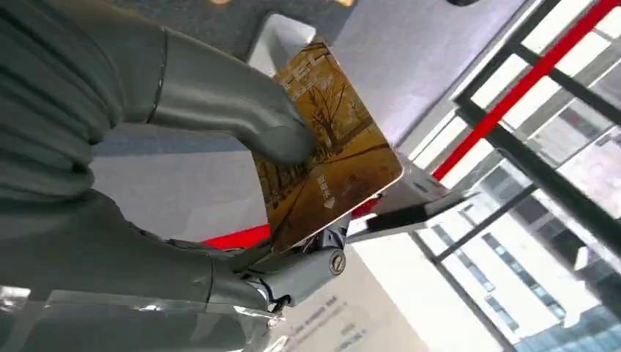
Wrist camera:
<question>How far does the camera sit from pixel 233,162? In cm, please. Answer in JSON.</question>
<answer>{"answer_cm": 190.9}</answer>
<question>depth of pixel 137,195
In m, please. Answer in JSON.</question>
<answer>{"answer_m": 1.663}</answer>
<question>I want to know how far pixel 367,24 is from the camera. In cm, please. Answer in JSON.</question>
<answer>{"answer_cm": 179.8}</answer>
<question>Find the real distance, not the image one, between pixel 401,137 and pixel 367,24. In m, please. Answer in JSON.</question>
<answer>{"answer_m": 1.832}</answer>
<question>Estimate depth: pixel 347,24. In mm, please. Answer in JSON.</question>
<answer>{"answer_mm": 1705}</answer>
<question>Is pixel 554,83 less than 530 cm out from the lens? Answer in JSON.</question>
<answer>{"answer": true}</answer>
